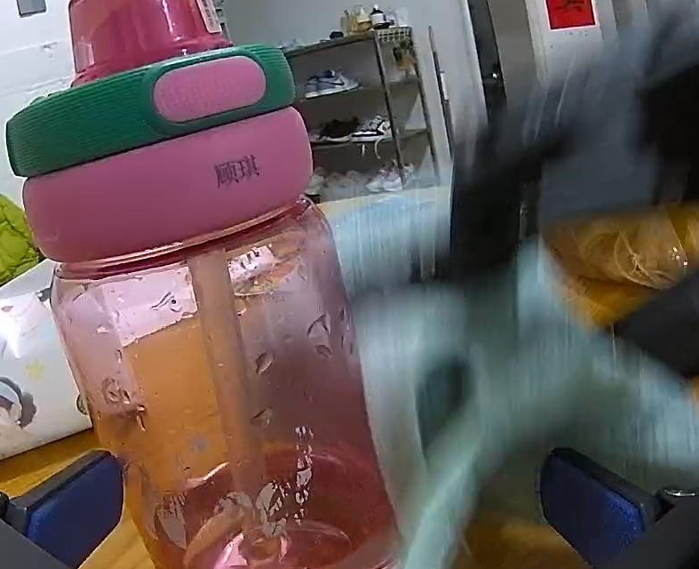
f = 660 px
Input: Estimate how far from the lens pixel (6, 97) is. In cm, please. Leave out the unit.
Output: 147.9
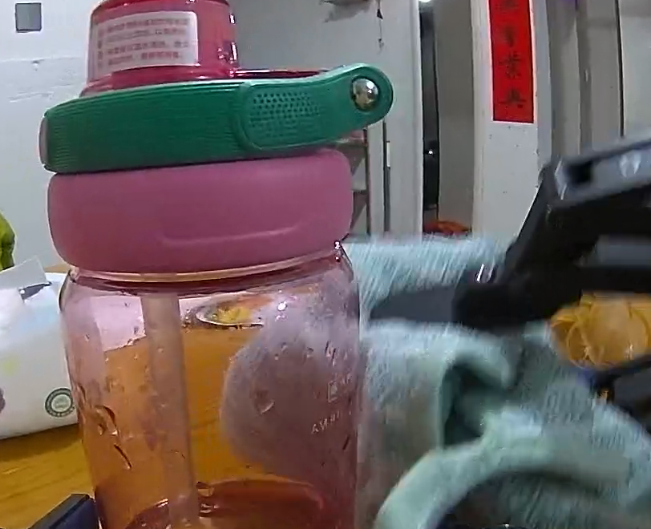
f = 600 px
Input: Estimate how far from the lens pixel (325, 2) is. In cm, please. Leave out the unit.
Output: 298.2
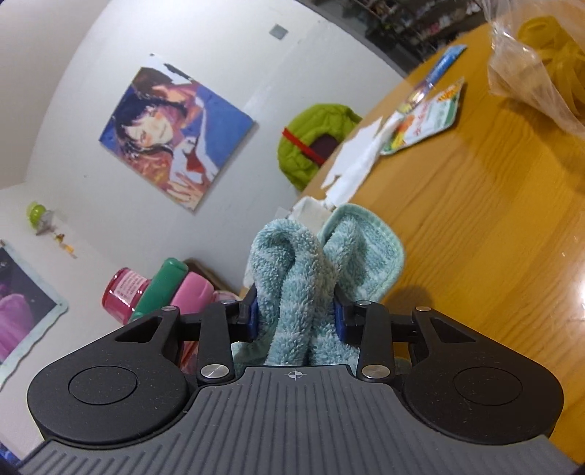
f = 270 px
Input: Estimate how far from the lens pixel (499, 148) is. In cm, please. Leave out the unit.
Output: 18.0
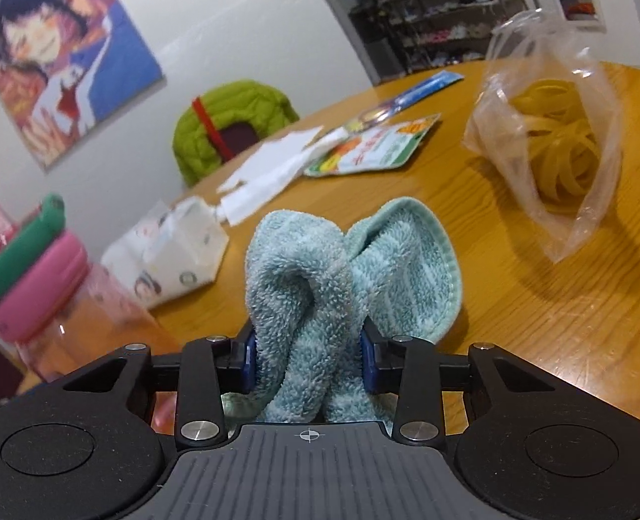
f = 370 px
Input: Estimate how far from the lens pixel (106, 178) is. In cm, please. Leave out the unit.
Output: 139.4
